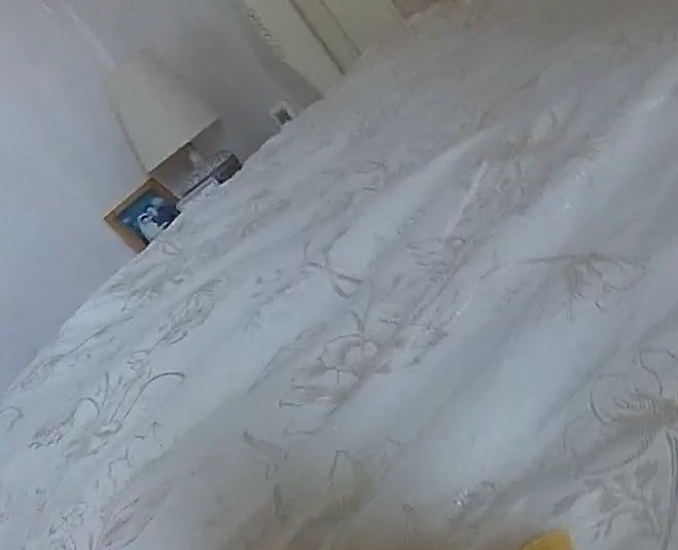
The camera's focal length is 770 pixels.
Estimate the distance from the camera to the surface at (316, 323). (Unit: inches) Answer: around 17.0 in
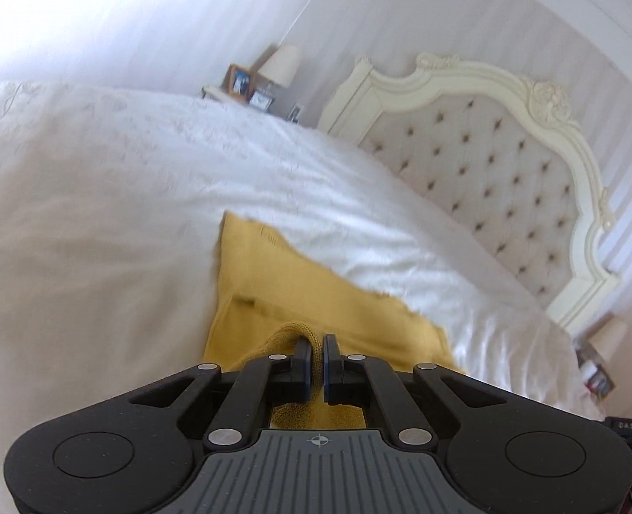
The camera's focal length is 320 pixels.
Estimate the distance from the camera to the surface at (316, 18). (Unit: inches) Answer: around 59.9 in
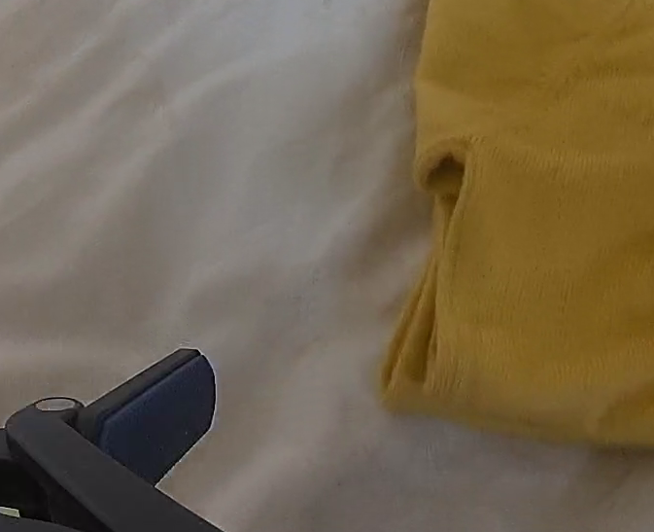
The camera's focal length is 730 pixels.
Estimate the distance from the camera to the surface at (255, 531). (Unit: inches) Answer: around 8.1 in
